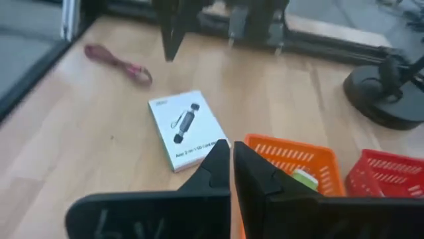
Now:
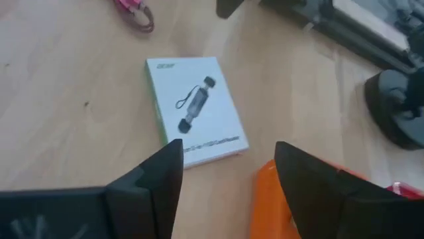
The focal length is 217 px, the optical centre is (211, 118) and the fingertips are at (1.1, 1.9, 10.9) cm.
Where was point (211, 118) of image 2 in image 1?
[198, 130]
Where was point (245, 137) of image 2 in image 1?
[227, 139]
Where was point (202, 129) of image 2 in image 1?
[191, 138]
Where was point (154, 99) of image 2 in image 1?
[156, 126]
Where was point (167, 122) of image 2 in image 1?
[165, 138]
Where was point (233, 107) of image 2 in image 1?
[215, 120]
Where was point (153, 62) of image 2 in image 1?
[153, 102]
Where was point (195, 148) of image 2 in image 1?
[187, 152]
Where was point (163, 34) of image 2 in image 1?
[160, 83]
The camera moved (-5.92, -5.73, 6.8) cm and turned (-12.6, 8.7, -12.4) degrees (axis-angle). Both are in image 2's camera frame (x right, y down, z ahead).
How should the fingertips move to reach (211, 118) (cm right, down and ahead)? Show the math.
Same point in image 1: (198, 130)
Lens distortion: small
Corrected for the turn = (198, 130) rotated by (12.6, -8.7, 12.4) degrees = (167, 75)
Disparity in x = 167 - 211 = -44 px
Pixels from centre = 167 - 211 = -44 px
Depth = (focal length · move right - pixels from centre · move ahead) / disparity = (217 · (-5.92) - (-44) · 6.8) / (-44) = (-1284.64 - (-299.2)) / (-44) = -985.44 / (-44) = 22.4 cm
Right of the camera = (x - centre x) · depth / focal length = (211 - 211) · 22.4 / 217 = 0.0 cm
Down from the camera = (y - centre y) · depth / focal length = (118 - 118) · 22.4 / 217 = 0.0 cm
From the fingertips = (right, down, depth) - fingertips = (0.0, 0.0, 22.4) - (1.1, 1.9, 10.9) = (-1.1, -1.9, 11.5) cm
Between the fingers? no
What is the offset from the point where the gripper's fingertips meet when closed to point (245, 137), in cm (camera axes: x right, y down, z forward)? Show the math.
Same point in image 1: (227, 139)
Lens distortion: small
Corrected for the turn = (227, 139) rotated by (12.6, -8.7, 12.4) degrees = (194, 91)
Disparity in x = 194 - 245 = -51 px
Pixels from centre = 194 - 211 = -17 px
Depth = (focal length · move right - pixels from centre · move ahead) / disparity = (217 · (-5.92) - (-17) · 6.8) / (-51) = (-1284.64 - (-115.6)) / (-51) = -1169.04 / (-51) = 22.9 cm
Right of the camera = (x - centre x) · depth / focal length = (245 - 211) · 22.9 / 217 = 3.6 cm
Down from the camera = (y - centre y) · depth / focal length = (137 - 118) · 22.9 / 217 = 2.0 cm
From the fingertips = (right, down, depth) - fingertips = (3.6, 2.0, 22.9) - (1.1, 1.9, 10.9) = (2.5, 0.1, 12.0) cm
Between the fingers? no
